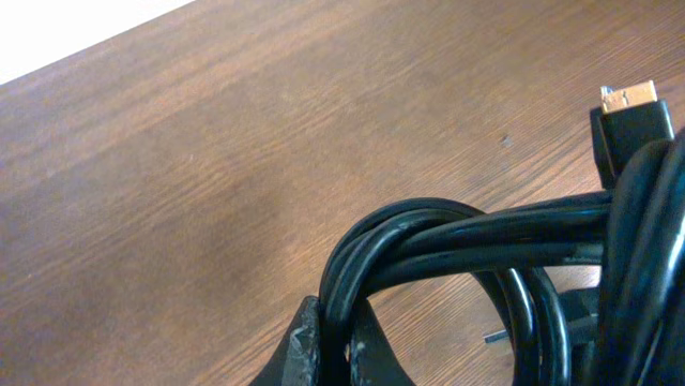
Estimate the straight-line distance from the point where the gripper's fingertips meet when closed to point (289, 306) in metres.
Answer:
0.197

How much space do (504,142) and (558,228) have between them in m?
0.290

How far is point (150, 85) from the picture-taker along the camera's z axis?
1.217 ft

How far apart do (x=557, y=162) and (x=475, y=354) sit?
0.195m

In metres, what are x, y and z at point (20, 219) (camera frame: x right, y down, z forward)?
(-0.292, 0.023, 0.312)

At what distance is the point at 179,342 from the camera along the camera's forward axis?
269 mm

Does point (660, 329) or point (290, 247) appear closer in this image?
point (660, 329)

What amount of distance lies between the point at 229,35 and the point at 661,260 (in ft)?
1.415

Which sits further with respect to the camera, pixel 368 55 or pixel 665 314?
pixel 368 55

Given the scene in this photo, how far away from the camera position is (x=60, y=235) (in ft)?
1.002

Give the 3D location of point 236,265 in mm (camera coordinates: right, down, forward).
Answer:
(-90, 60, 293)

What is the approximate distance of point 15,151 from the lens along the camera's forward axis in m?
0.340

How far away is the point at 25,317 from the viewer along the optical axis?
0.911 feet

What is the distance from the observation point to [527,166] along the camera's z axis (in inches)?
12.86

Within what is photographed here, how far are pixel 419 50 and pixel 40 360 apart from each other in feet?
1.462

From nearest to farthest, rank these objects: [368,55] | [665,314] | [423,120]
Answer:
[665,314] < [423,120] < [368,55]

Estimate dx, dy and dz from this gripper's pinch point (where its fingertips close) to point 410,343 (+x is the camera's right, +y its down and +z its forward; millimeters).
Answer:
(53, 82, 172)

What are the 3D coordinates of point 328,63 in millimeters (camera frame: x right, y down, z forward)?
(-17, -142, 380)

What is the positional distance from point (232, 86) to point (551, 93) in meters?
0.337

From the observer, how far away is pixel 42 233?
306 millimetres

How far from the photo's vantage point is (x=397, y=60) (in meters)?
0.381

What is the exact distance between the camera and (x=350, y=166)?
32.9 cm

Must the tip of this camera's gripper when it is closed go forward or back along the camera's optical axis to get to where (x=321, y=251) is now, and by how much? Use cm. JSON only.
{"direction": "forward", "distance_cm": 20.1}

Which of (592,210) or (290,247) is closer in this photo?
(592,210)

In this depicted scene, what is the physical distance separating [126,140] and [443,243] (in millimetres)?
358

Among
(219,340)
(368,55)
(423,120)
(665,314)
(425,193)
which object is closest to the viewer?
(665,314)

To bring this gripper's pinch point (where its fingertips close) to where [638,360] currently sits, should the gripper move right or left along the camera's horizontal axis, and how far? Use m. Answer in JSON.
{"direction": "right", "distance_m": 0.056}
